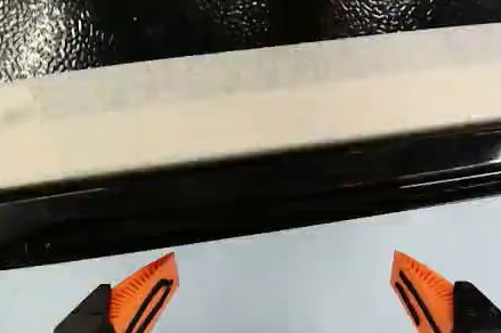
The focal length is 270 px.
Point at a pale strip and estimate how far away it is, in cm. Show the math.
Location: (81, 124)
Edges: (277, 48), (291, 147)
Size in pixels = √((291 − 277)² + (147 − 48)²) = 100 px
True size ≈ 5.0 cm
Depth = focal length × true size / size in pixels = 270 × 5.0 / 100 = 13.5 cm
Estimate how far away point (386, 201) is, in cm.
14.8
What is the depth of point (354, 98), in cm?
13.5
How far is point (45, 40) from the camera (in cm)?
13.1
